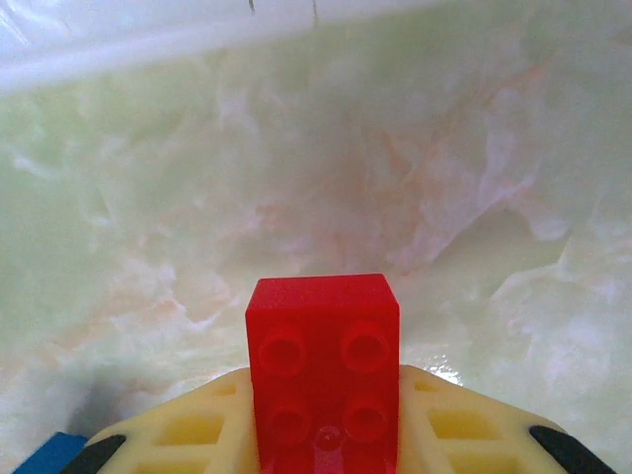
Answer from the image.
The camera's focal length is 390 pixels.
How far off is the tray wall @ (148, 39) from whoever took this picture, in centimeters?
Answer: 10.2 centimeters
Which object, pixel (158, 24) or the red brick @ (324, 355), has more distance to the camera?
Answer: pixel (158, 24)
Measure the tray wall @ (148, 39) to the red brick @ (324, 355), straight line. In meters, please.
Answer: 0.093 meters
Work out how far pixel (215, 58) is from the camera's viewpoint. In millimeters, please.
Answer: 133 millimeters
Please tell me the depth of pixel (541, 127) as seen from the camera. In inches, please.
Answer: 5.2 inches
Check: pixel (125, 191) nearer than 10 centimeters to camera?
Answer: no
